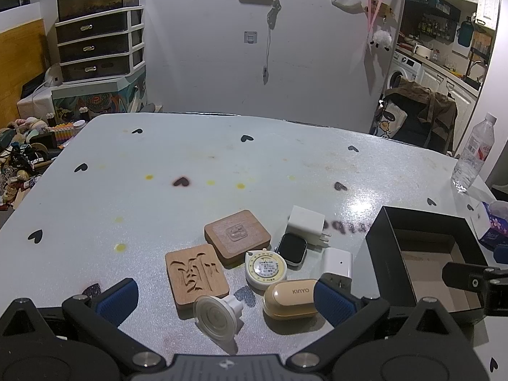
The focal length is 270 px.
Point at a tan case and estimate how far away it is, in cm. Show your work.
Position in the image: (290, 300)
Endpoints: (289, 280), (291, 319)
Apparent size = √((291 − 289)² + (319 − 280)²) = 39 px
Real size ≈ 4.2 cm
Depth = focal length × real size ÷ apparent size = 270 × 4.2 ÷ 39 = 29.1 cm
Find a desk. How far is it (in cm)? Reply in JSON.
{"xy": [190, 157], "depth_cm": 50.0}
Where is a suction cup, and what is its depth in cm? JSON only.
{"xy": [217, 316], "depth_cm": 25.8}
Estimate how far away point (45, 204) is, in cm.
39.8
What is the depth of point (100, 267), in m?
0.32
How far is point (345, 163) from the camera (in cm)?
51.8
